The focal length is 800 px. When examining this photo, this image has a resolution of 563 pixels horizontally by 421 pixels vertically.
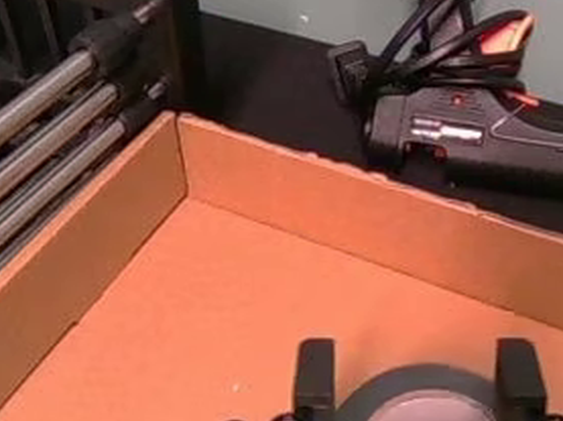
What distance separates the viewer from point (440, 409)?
0.721 ft

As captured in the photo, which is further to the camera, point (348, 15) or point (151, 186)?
point (348, 15)

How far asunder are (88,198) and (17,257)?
2.9 centimetres

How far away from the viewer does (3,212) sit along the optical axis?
0.25 meters

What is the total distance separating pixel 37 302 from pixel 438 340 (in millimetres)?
124

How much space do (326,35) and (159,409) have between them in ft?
0.68

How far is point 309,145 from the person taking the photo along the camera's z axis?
0.34 m

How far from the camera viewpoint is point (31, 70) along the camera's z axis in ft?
1.12

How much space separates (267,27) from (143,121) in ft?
0.46

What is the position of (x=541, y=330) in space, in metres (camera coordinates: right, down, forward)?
(0.086, 0.040, 0.262)

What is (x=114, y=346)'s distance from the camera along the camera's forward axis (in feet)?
0.88

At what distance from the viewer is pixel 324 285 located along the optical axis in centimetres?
28.1

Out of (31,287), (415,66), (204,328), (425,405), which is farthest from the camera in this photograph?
(415,66)

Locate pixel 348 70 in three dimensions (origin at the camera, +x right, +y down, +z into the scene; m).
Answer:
(0.028, -0.058, 0.327)

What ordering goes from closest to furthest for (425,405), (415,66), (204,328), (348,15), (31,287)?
(425,405) < (31,287) < (204,328) < (415,66) < (348,15)

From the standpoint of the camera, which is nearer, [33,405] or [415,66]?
[33,405]

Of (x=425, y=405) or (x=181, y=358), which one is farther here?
(x=181, y=358)

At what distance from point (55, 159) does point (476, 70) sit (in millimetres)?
151

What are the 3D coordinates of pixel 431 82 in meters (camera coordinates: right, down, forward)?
(0.057, -0.049, 0.298)

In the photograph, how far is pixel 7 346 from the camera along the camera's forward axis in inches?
9.77

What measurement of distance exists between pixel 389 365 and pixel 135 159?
107 mm

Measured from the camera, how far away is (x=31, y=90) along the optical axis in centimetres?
23.9

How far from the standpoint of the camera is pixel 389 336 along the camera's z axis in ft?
0.87
